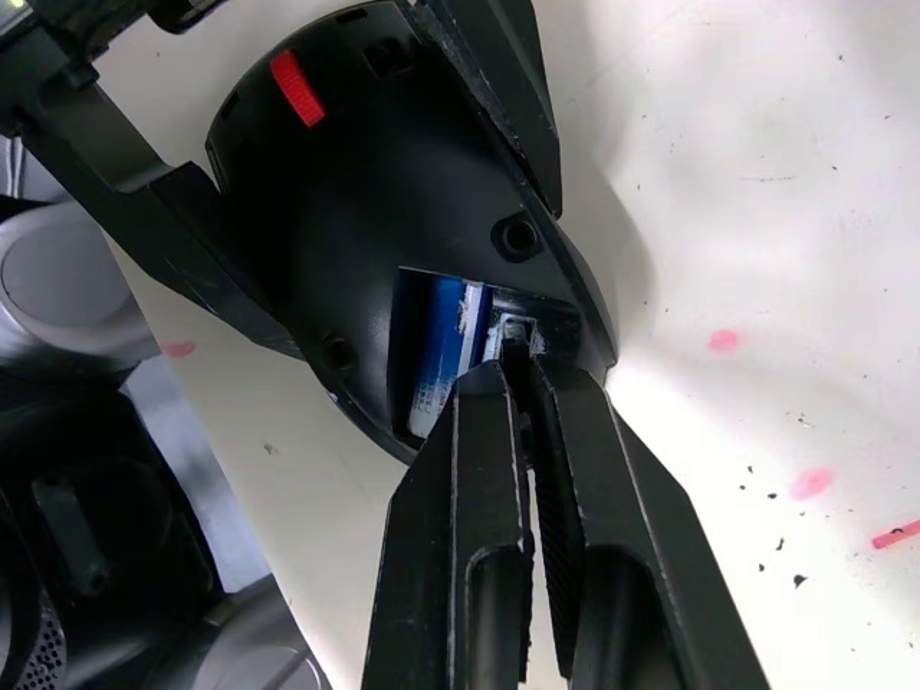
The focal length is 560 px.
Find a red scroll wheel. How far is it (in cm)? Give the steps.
Location: (298, 86)
Edges: (278, 55), (315, 123)
Size in pixels = sqrt((315 - 278)^2 + (123 - 55)^2) = 77 px
Real size: about 1.6 cm
Depth = focal length * real size / size in pixels = 560 * 1.6 / 77 = 11.6 cm
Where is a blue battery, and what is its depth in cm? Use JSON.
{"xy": [444, 352], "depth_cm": 11.6}
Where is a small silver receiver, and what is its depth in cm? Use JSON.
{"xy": [512, 337], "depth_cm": 11.2}
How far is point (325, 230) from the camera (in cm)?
11.3
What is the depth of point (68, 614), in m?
0.234
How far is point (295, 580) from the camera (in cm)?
14.7
